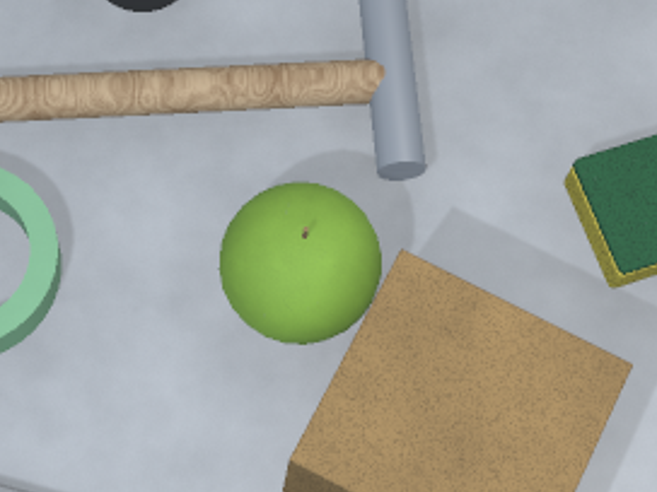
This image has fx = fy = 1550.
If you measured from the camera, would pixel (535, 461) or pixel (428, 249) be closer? pixel (535, 461)
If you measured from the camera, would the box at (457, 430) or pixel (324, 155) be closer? box at (457, 430)
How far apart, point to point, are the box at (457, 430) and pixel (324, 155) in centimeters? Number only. 19.8
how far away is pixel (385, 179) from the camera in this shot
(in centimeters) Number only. 85.6
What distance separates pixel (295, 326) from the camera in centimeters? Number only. 77.0
